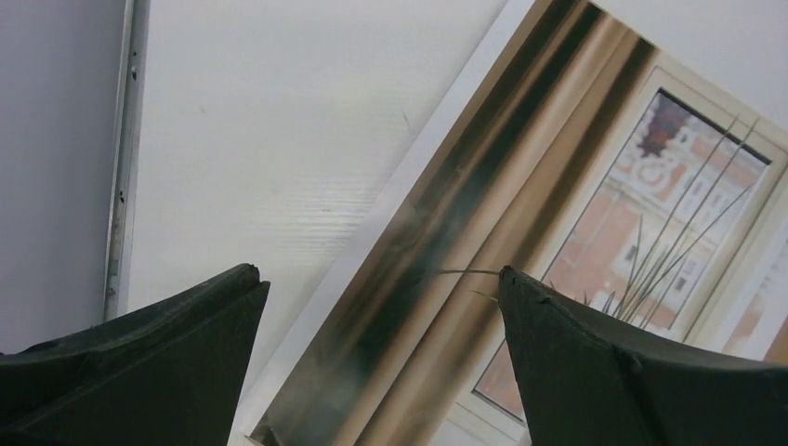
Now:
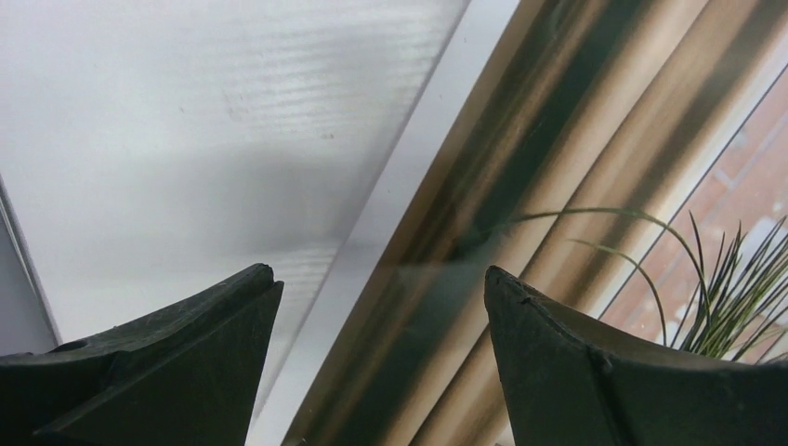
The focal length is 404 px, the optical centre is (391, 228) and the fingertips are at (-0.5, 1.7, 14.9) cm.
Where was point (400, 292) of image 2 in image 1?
[349, 324]
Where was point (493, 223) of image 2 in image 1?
[422, 272]
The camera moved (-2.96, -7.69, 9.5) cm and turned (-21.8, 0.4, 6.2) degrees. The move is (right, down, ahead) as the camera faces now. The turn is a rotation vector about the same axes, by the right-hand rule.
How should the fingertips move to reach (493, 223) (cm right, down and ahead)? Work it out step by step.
Match in image 1: (422, 272)
Lens distortion: small
Corrected for the turn = (422, 272) rotated by (21.8, -0.4, -6.2) degrees = (416, 112)
Parallax in y = 112 - 223 = -111 px
Pixels from centre = 112 - 228 = -116 px
Depth = (focal length * move down - pixels from centre * move ahead) / parallax = (404 * (-7.69) - (-116) * 9.5) / (-111) = (-3106.76 - (-1102)) / (-111) = -2004.76 / (-111) = 18.1 cm
Right of the camera = (x - centre x) * depth / focal length = (493 - 391) * 18.1 / 404 = 4.6 cm
Down from the camera = (y - centre y) * depth / focal length = (223 - 228) * 18.1 / 404 = -0.2 cm
From the fingertips = (right, down, depth) - fingertips = (4.6, -0.2, 18.1) - (-0.5, 1.7, 14.9) = (5.1, -1.9, 3.2) cm
Between the fingers? no
